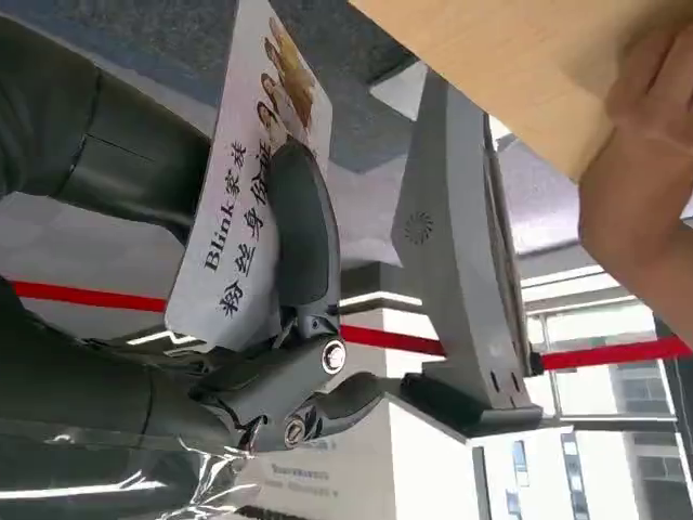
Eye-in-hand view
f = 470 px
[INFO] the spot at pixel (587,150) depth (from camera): 45.0 cm
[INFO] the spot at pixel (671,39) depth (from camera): 29.8 cm
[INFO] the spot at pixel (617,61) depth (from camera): 33.7 cm
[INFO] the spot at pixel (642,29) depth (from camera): 30.9 cm
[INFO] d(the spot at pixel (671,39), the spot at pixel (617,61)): 4.0 cm
